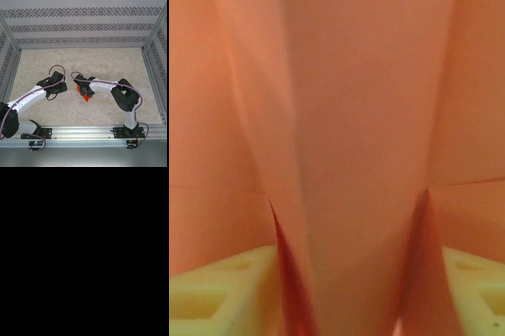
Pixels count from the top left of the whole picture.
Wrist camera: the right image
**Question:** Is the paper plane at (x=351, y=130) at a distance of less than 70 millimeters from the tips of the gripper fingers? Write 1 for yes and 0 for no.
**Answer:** 1

